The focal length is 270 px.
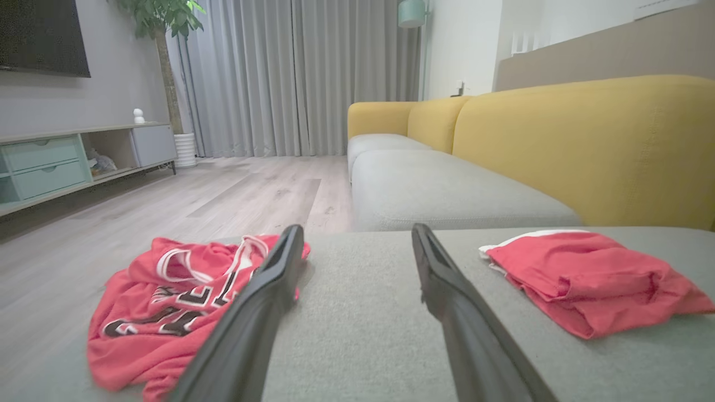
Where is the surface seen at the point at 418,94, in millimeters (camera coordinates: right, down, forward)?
(787, -1553, 3526)

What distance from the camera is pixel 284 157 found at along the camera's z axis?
11.966 ft

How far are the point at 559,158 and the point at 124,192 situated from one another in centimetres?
279.1

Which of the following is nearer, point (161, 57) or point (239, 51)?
point (161, 57)

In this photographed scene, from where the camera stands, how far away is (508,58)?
5.343 ft

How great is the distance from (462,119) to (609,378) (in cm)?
154.0

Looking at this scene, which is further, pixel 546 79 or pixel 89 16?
pixel 89 16

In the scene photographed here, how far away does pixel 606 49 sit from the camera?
0.965 metres

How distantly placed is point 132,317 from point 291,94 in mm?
3676

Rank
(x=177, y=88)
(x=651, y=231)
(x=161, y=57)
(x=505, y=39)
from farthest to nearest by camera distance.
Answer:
(x=177, y=88) > (x=161, y=57) > (x=505, y=39) > (x=651, y=231)

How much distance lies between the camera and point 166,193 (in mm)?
2077

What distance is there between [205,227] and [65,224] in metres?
0.890

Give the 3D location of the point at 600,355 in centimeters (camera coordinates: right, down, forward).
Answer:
(21.1, 12.5, 22.7)

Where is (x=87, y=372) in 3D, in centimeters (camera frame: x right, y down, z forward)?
(-24.5, 14.5, 23.1)

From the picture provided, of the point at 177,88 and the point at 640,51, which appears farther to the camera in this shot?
the point at 177,88

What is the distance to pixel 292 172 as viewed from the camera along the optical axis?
9.006 ft

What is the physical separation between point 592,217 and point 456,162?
1.977ft

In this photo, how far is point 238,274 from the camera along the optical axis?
0.293 m

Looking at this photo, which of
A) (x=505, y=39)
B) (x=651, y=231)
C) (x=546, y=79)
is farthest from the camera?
(x=505, y=39)

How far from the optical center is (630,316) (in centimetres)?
24.2

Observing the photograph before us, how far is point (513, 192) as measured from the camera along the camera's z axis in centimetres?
78.8

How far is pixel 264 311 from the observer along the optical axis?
0.222ft

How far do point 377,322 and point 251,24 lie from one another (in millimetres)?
3977
